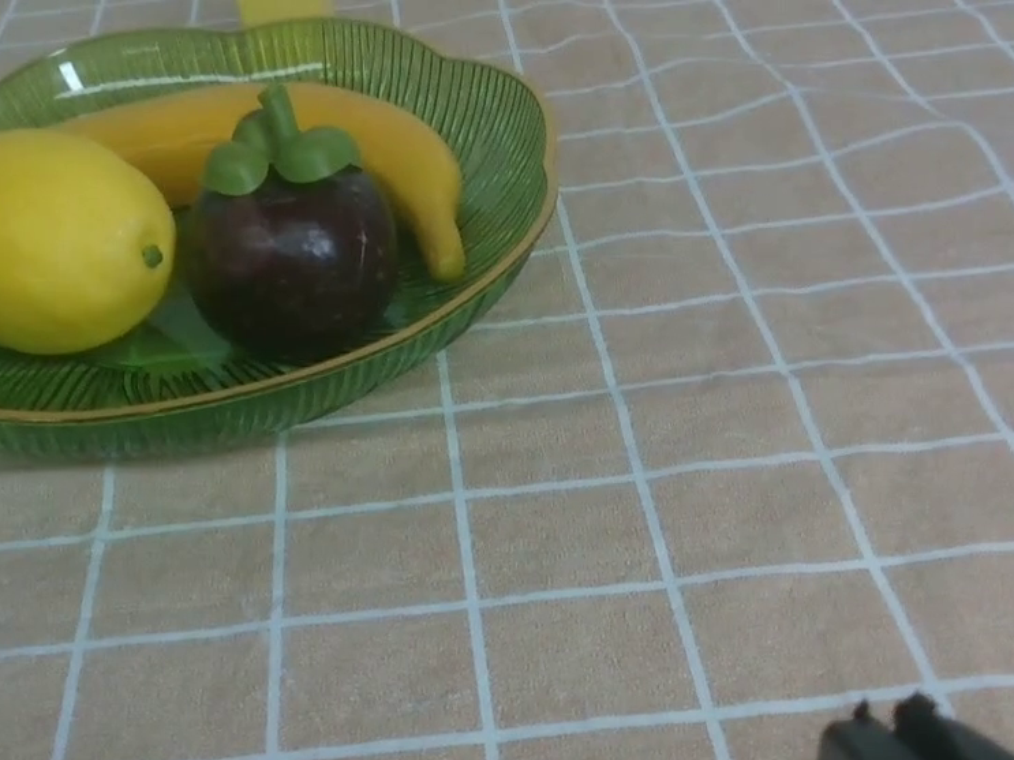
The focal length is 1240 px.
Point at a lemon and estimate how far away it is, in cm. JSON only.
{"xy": [34, 223], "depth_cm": 33.9}
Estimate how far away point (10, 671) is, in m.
0.298
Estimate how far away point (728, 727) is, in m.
0.265
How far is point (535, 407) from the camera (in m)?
0.354
